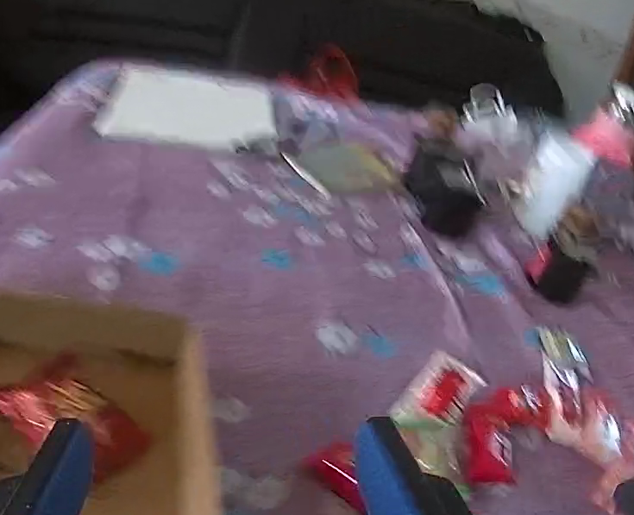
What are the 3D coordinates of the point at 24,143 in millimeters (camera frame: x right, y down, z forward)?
(-269, -112, 438)

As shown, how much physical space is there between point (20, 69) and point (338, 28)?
916mm

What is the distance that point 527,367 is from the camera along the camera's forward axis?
15.02 inches

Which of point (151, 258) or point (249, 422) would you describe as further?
point (151, 258)

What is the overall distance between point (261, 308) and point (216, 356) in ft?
0.185

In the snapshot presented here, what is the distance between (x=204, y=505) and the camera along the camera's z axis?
206 millimetres

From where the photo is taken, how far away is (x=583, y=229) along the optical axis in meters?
0.447

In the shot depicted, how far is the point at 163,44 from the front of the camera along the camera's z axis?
1.352 meters

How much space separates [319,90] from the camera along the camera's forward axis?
121.8 cm

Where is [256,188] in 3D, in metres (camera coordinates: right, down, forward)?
(-0.055, -0.064, 0.488)

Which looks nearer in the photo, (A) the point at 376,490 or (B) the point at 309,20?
(A) the point at 376,490

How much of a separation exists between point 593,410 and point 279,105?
49.5 cm

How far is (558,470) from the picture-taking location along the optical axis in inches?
12.25

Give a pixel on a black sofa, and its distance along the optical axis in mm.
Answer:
(249,9), 1357 mm

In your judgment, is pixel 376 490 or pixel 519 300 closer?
pixel 376 490

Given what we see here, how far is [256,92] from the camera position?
666 millimetres

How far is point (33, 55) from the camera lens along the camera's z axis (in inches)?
50.55

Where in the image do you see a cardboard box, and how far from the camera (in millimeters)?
(202, 415), 233 millimeters

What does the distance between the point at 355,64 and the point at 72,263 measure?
1.279 m
